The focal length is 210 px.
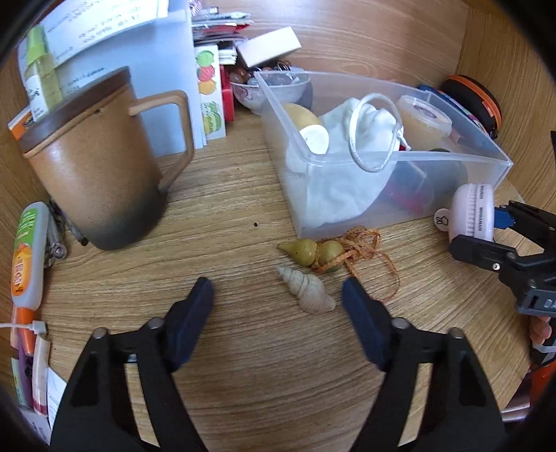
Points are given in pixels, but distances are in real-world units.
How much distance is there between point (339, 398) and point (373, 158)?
12.5 centimetres

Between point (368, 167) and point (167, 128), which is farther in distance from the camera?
point (167, 128)

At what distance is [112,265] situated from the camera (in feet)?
0.410

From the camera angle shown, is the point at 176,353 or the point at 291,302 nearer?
the point at 176,353

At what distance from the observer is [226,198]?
0.168 m

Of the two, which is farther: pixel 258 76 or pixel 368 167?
pixel 258 76

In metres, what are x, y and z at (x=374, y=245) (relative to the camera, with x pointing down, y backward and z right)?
(0.014, -0.138, 0.067)

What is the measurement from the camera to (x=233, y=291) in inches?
4.81

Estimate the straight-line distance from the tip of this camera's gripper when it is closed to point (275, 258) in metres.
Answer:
0.015

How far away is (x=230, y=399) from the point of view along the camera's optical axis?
8.4cm

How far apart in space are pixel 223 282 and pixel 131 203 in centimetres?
8.0

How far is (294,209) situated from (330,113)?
9.2cm

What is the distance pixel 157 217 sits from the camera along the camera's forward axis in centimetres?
14.8

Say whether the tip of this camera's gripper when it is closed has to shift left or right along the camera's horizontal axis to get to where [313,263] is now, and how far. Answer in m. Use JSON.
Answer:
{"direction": "right", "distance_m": 0.021}

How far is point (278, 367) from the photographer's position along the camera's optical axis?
0.097 metres

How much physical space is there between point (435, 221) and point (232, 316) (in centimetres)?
18.3

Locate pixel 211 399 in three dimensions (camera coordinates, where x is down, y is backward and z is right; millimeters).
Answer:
(93, -82, -36)

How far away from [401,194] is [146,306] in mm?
177

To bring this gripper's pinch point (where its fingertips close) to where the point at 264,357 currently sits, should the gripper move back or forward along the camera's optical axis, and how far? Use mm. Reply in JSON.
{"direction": "back", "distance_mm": 31}

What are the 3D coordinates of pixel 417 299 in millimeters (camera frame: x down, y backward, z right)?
(51, -118, 96)

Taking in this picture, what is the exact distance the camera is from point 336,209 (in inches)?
4.60

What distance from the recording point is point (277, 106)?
0.372ft

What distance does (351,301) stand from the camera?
0.320ft

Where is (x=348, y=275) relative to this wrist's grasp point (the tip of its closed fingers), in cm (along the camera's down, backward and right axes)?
(-0.3, 0.0, 4.5)

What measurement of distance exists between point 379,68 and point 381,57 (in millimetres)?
24

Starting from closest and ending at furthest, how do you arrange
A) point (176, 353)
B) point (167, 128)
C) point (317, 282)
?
point (176, 353) < point (317, 282) < point (167, 128)

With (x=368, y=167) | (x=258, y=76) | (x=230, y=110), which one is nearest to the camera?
(x=368, y=167)
